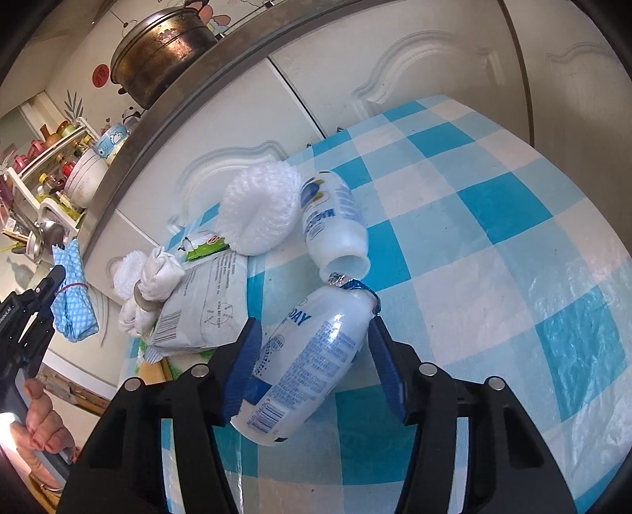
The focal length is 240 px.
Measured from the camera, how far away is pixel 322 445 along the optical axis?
0.341ft

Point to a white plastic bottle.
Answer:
(304, 364)

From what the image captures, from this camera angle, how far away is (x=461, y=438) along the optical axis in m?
0.074

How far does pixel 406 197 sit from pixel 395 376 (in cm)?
14.4

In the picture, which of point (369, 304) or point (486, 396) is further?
point (369, 304)

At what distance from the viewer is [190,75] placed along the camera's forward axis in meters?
0.215

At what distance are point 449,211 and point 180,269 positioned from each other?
216mm

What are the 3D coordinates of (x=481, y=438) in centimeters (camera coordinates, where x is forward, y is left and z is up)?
(4.5, -4.9, -5.3)

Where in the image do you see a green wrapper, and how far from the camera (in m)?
[205,245], 0.266 m

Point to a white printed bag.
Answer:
(202, 305)

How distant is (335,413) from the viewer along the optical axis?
0.113 m

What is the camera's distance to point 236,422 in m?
0.089

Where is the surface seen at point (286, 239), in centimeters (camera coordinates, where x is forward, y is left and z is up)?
(22.4, 2.9, 2.1)

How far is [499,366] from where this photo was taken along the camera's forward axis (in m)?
0.084

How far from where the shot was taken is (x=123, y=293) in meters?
0.289

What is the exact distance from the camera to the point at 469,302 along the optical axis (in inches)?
4.36

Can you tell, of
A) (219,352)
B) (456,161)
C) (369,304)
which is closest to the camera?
(219,352)

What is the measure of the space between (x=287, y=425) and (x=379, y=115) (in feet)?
1.183

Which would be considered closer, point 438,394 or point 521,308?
point 438,394

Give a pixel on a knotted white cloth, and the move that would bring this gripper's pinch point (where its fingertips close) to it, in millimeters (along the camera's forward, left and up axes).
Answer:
[158,277], offset (35, 128, 24)

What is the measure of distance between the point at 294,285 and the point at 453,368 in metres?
0.126
